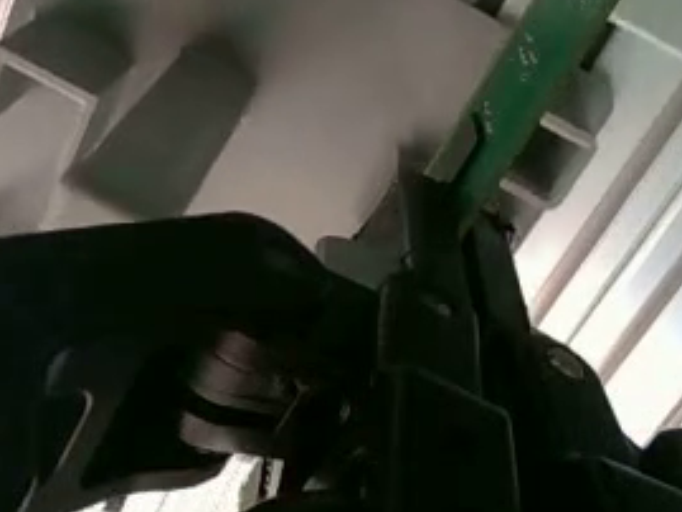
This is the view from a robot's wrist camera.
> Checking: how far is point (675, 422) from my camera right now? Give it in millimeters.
About 426 millimeters
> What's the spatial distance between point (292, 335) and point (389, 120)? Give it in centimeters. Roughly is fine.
About 27 centimeters
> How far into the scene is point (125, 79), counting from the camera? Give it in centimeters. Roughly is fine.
About 37 centimeters
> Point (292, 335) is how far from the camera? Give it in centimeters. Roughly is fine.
About 11 centimeters
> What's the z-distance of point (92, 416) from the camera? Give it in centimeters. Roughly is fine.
About 10 centimeters
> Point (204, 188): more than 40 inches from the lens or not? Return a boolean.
False
